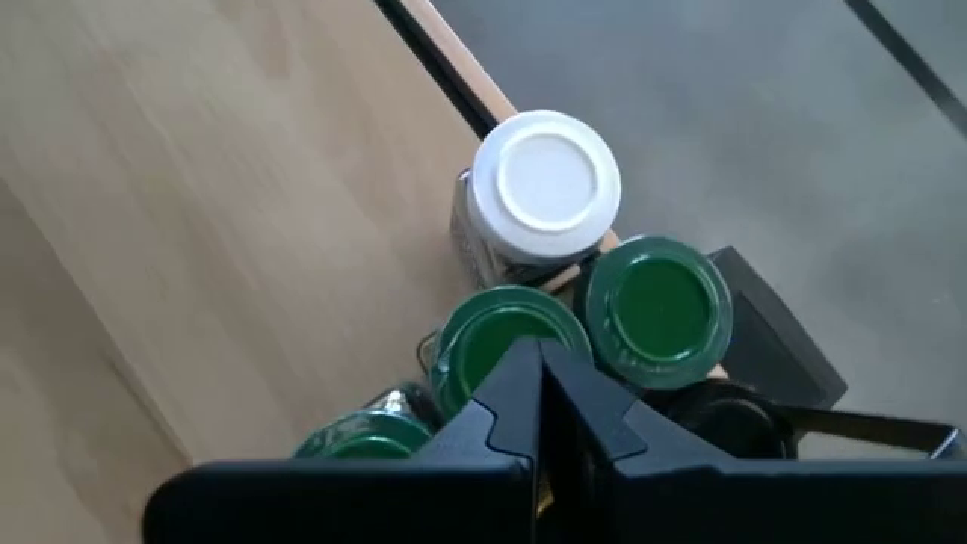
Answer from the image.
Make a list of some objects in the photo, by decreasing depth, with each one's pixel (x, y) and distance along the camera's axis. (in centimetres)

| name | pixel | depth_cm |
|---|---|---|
| white lidded bottle | [538, 195] | 14.0 |
| green lidded jar | [656, 312] | 13.8 |
| green lidded jar | [479, 331] | 13.1 |
| green lidded jar | [396, 425] | 12.4 |

